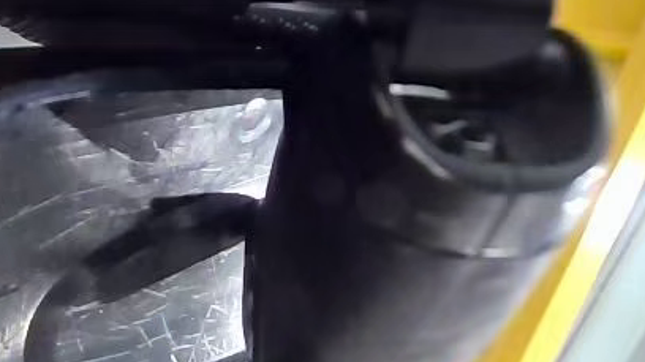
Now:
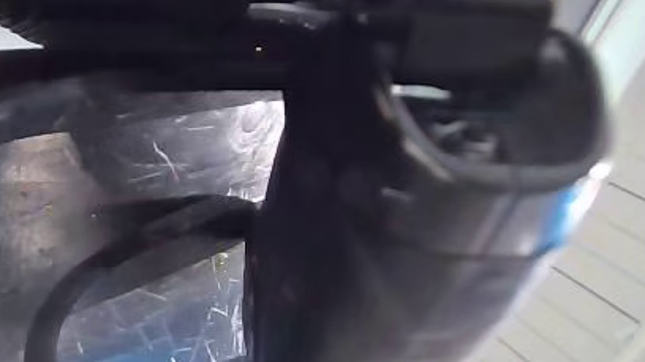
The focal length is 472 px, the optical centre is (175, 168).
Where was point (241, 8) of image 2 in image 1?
on the gripper
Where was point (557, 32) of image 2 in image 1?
on the gripper
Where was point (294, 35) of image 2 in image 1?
on the gripper
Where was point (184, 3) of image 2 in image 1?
on the gripper
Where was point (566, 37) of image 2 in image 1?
on the gripper
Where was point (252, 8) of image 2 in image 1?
on the gripper
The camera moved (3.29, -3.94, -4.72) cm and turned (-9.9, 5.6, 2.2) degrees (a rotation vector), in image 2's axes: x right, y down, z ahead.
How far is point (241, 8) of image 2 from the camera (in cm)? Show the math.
Match in image 1: it moves with the camera, so can't triangulate
Depth by eye ≈ 6.2 cm
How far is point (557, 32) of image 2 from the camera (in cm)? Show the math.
Match in image 1: it moves with the camera, so can't triangulate
Depth by eye ≈ 5.5 cm
